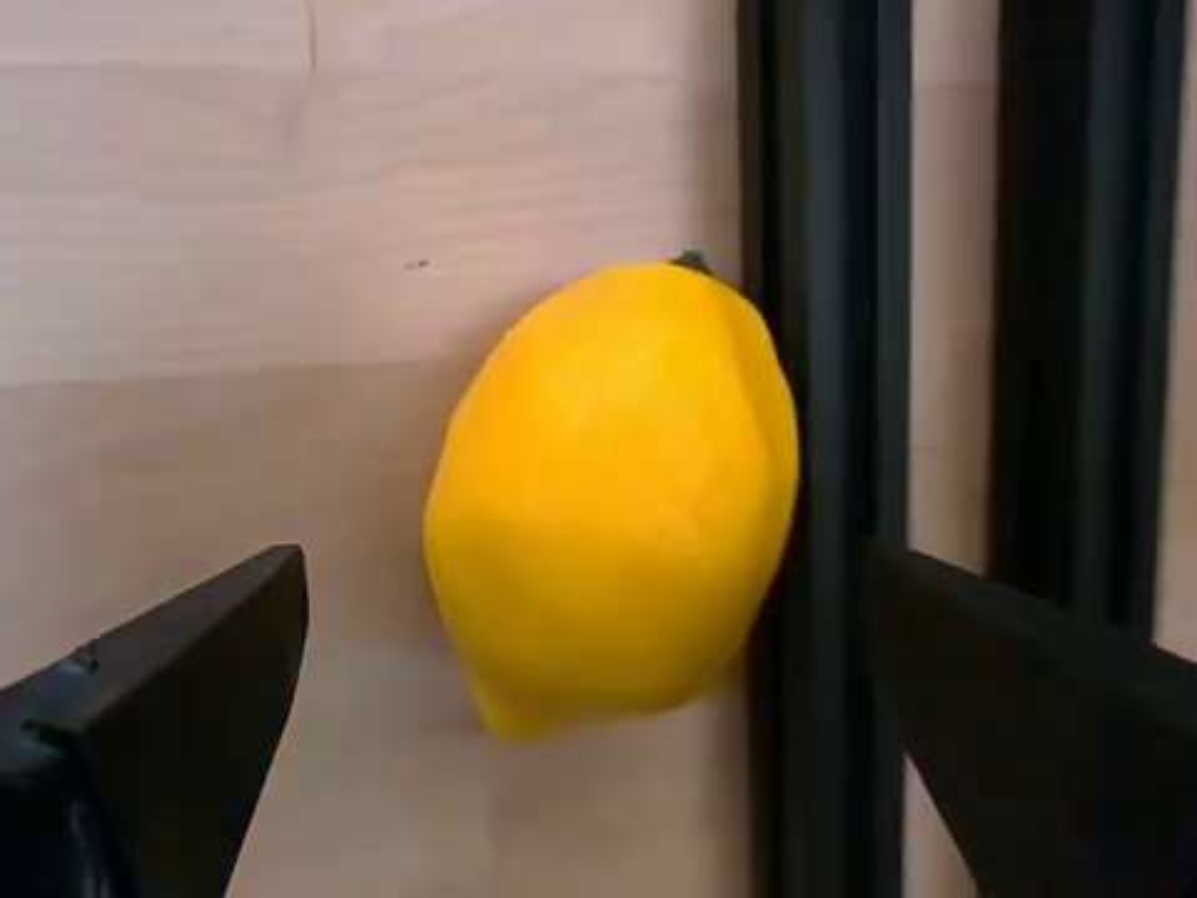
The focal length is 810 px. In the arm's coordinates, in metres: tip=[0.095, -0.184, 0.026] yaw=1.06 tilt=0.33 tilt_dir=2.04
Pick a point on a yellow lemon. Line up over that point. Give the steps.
Yellow lemon: pixel (612, 500)
Going straight down, the gripper lands at: (576, 586)
Gap right in the picture ≈ 0.002 m
Gap up in the picture ≈ 0.013 m
Picture right, in the arm's axes = (cos(yaw), sin(yaw)) = (cos(1.06), sin(1.06)) = (0.489, 0.872)
Picture up, in the arm's axes = (-sin(yaw), cos(yaw)) = (-0.872, 0.489)
Move = gap right × picture right + gap up × picture up = 0.002 × (0.489, 0.872) + 0.013 × (-0.872, 0.489) = (-0.010, 0.008) m
Target = tip + move = (0.095, -0.184) + (-0.010, 0.008) = (0.085, -0.176) m
Distance to move = √((-0.010)² + 0.008²) = 0.013 m
Lined up before the move (within 0.02 m)? 0.013 < 0.02, so yes
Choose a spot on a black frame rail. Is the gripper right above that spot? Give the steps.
Black frame rail: pixel (814, 298)
Going straight down, the gripper lands at: (576, 586)
Gap right in the picture ≈ 0.049 m
Gap up in the picture ≈ 0.041 m
Picture right, in the arm's axes = (cos(yaw), sin(yaw)) = (cos(1.06), sin(1.06)) = (0.489, 0.872)
Picture up, in the arm's axes = (-sin(yaw), cos(yaw)) = (-0.872, 0.489)
Move = gap right × picture right + gap up × picture up = 0.049 × (0.489, 0.872) + 0.041 × (-0.872, 0.489) = (-0.012, 0.063) m
Target = tip + move = (0.095, -0.184) + (-0.012, 0.063) = (0.083, -0.121) m
Distance to move = √((-0.012)² + 0.063²) = 0.064 m
Lined up (within 0.02 m)? 0.064 ≥ 0.02, so no
